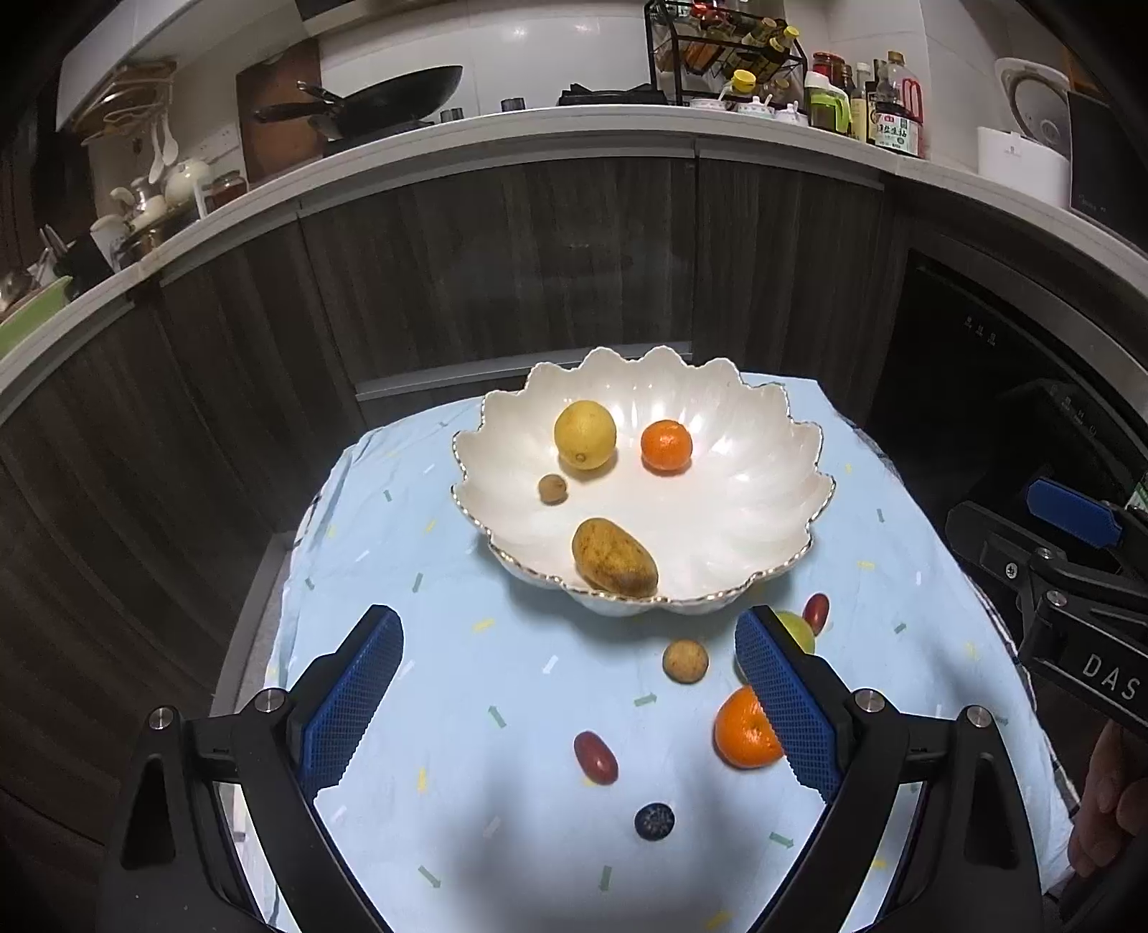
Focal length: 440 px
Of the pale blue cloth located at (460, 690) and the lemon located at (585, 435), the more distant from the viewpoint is the lemon.
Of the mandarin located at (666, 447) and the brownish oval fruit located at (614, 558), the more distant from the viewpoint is the mandarin.
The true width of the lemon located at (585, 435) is 5.2 cm.
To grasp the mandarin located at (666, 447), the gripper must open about 4.4 cm.
